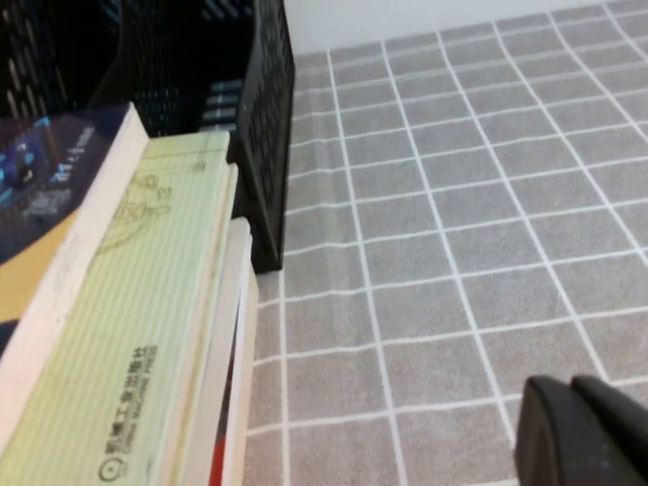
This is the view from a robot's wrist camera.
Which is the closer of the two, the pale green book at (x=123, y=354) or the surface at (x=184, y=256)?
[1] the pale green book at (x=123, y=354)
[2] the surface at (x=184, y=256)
[1]
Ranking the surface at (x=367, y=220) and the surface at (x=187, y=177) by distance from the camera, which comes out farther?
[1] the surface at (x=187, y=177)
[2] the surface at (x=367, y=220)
[2]
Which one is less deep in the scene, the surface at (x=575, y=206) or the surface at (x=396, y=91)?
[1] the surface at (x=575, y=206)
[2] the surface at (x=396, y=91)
[1]
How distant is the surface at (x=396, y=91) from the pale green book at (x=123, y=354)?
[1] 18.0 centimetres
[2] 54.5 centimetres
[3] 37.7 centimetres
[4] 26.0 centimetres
[3]
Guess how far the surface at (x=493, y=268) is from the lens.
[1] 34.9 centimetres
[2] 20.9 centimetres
[1]
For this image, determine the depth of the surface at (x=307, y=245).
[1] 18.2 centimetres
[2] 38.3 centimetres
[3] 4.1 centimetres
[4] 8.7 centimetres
[2]
